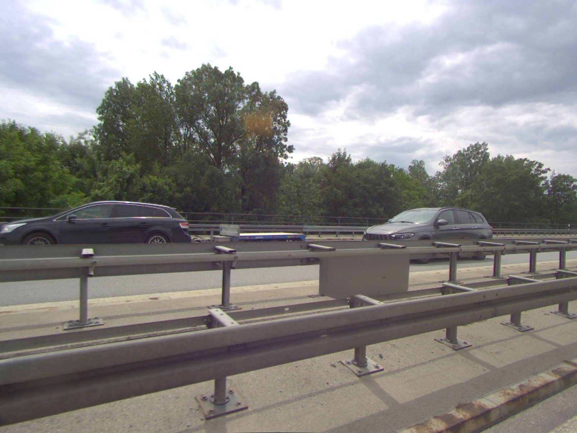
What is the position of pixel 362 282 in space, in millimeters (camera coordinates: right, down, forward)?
(1077, 926, 5228)

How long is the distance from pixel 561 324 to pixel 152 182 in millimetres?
27906

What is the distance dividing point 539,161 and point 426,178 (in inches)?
752

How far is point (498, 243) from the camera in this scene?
256 inches

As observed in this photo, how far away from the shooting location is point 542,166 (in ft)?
214

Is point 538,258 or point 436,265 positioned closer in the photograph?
point 436,265

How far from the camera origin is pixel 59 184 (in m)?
25.1

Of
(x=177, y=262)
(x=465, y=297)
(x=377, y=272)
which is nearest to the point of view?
(x=465, y=297)

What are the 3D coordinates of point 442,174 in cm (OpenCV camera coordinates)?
(3001, -795, 7044)

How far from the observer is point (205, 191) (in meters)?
31.6

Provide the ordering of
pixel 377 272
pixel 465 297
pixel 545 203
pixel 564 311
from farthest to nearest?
pixel 545 203, pixel 377 272, pixel 564 311, pixel 465 297

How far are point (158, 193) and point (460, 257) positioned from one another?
77.6ft

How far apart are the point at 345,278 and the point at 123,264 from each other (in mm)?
3297

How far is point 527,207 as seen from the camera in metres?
57.3

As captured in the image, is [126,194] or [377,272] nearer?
[377,272]

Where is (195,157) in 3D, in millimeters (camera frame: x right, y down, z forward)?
(-9083, -5521, 34599)

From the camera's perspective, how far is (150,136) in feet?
123

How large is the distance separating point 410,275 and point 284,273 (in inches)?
83.6

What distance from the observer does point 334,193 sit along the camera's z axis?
122 ft

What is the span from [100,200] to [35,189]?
13.8 feet

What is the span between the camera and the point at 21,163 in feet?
73.2

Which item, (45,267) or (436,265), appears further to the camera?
(436,265)

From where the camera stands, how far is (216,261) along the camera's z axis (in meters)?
3.69
